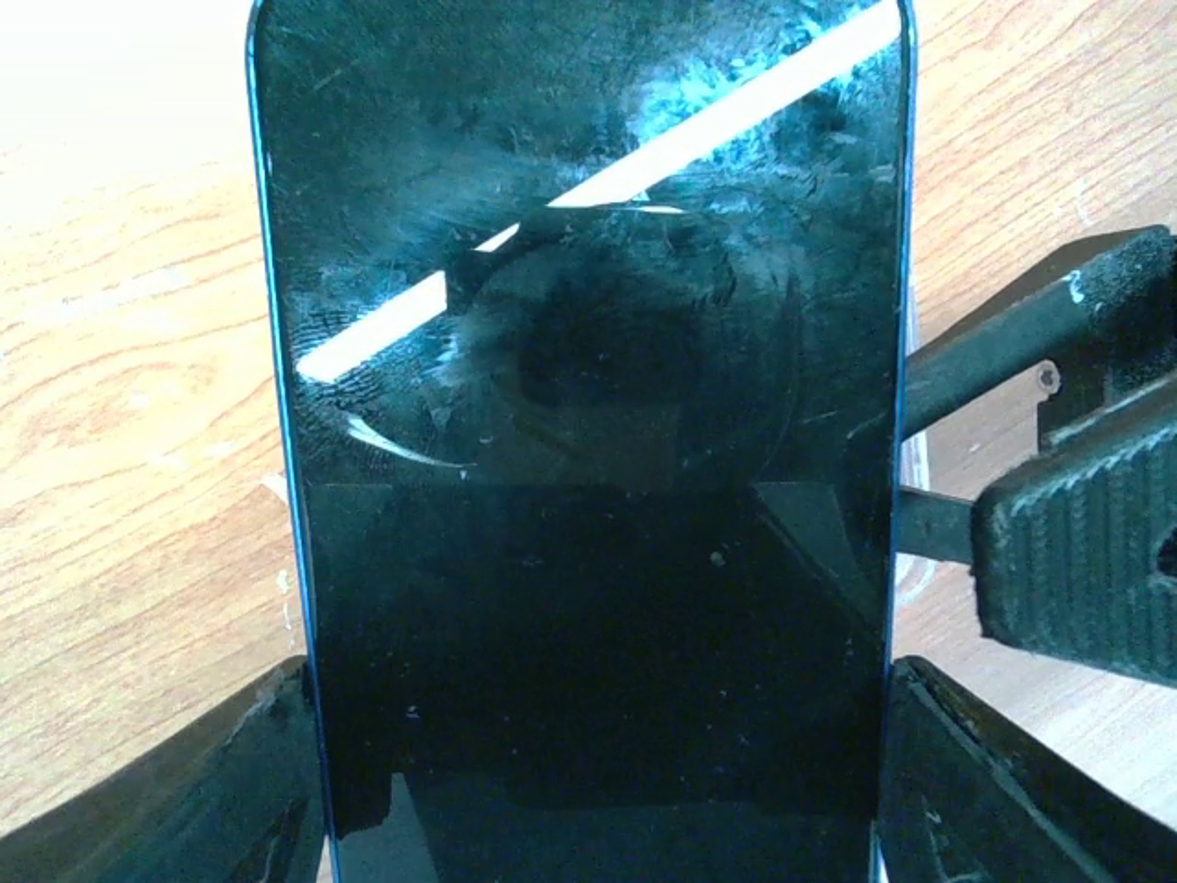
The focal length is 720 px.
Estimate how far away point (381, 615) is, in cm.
8.5
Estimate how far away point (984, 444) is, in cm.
27.2
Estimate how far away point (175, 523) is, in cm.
18.8
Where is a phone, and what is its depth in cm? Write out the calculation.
Location: (585, 240)
Edges: (285, 441), (896, 441)
Size in the image = 896 - 285 = 611 px
Physical size ≈ 7.0 cm
Depth = focal length * physical size / size in the image = 720 * 7.0 / 611 = 8.2 cm
